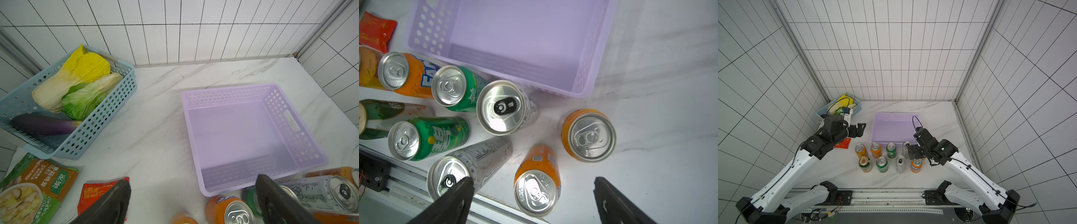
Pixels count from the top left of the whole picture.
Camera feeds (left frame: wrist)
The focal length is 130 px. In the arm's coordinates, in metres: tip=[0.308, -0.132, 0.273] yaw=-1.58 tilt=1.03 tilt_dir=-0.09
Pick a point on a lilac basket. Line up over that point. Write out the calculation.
Lilac basket: at (229, 89)
Where the gripper would land: (171, 191)
Offset right in the image: about 0.164 m
Offset up in the image: about 0.259 m
Image right, in the arm's axes = (cos(yaw), sin(yaw)) = (cos(-1.58), sin(-1.58)) = (-0.009, -1.000)
Image up, in the arm's axes = (-sin(yaw), cos(yaw)) = (1.000, -0.009)
Move = offset right * image right + offset up * image up = 0.164 * (-0.009, -1.000) + 0.259 * (1.000, -0.009) = (0.258, -0.166) m
New position = tip + move = (0.308, -0.132) + (0.258, -0.166) = (0.566, -0.298) m
Length of the move = sqrt(0.258^2 + (-0.166)^2) = 0.307 m
Already lined up (within 0.02 m)? 0.307 >= 0.02, so no
